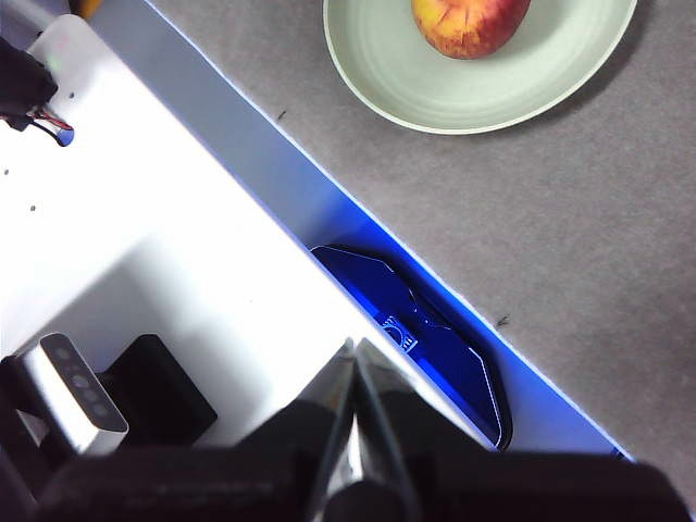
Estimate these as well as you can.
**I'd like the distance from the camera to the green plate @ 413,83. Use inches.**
13.5 inches.

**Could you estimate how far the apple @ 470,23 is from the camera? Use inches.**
11.4 inches.

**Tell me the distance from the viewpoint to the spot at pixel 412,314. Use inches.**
37.5 inches.

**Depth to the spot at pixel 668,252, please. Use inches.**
11.3 inches.

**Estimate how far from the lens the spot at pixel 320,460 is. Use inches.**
3.0 inches.

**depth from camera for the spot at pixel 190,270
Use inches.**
14.7 inches.

